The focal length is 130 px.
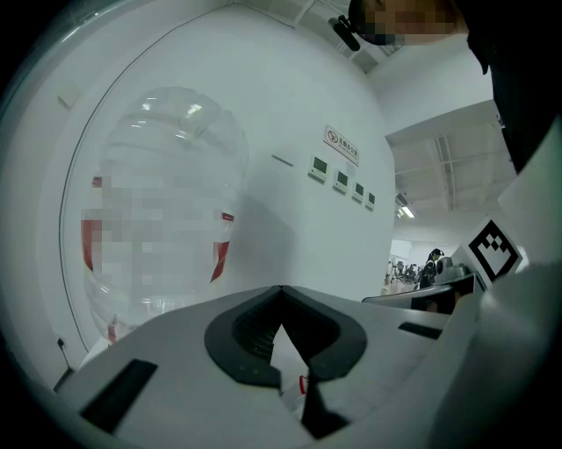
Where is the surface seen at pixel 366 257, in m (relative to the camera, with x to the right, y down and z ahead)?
(0.446, 0.181, 0.613)

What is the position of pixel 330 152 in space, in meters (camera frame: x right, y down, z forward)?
(0.212, -0.306, 0.512)

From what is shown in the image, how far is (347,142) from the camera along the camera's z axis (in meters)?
0.56

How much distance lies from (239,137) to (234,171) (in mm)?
52

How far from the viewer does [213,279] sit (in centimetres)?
16.7

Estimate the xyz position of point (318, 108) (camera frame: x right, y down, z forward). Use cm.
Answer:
(17.4, -54.1, 49.7)

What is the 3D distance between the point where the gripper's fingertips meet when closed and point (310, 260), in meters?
0.38

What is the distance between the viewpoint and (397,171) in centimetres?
227.9

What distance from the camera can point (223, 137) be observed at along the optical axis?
14.6 centimetres

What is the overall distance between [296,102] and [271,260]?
2.115 ft

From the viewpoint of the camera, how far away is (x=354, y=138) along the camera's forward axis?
594mm

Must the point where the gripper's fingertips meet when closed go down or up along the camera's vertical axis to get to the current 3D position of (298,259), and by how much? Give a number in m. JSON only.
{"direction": "down", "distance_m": 0.071}

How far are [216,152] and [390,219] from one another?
1.00m

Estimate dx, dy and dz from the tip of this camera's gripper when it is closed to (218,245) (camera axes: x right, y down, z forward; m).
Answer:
(-0.093, -0.022, 0.057)

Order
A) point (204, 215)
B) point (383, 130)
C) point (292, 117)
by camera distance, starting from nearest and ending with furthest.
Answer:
point (204, 215) < point (292, 117) < point (383, 130)

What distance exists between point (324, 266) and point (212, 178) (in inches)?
19.00

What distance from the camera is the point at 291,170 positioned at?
0.43 meters

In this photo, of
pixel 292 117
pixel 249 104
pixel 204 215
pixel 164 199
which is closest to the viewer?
pixel 164 199

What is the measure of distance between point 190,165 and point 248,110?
15.98 inches

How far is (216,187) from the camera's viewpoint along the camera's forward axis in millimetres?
154

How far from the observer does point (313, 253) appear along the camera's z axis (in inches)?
18.49

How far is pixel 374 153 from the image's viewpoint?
2.217 feet

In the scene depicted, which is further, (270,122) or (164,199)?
(270,122)

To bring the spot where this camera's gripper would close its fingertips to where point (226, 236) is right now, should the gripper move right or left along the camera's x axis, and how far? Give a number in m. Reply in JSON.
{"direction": "left", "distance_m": 0.090}

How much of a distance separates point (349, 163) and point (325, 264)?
0.48 m

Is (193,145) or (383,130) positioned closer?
(193,145)
